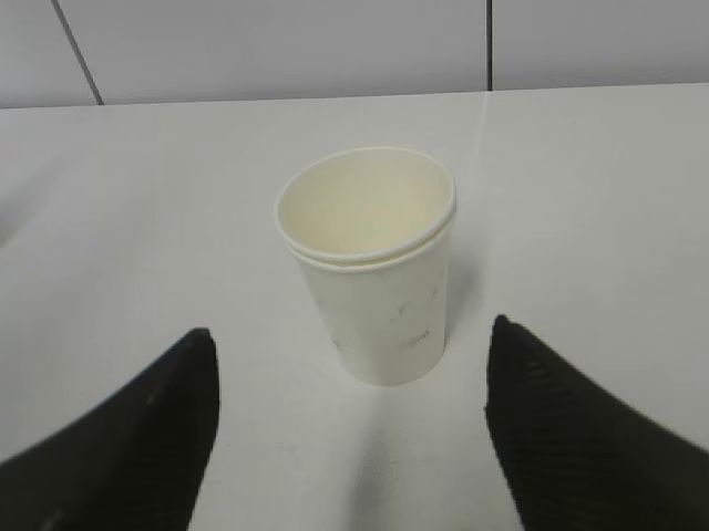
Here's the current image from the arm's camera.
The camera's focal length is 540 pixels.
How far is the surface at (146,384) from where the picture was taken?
Roughly 3.6 inches
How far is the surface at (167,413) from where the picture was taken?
Roughly 3.6 inches
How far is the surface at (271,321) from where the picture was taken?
Roughly 11.5 inches
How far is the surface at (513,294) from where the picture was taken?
Roughly 11.0 inches
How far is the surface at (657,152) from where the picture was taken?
Roughly 13.8 inches
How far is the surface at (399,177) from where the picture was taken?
Roughly 9.5 inches
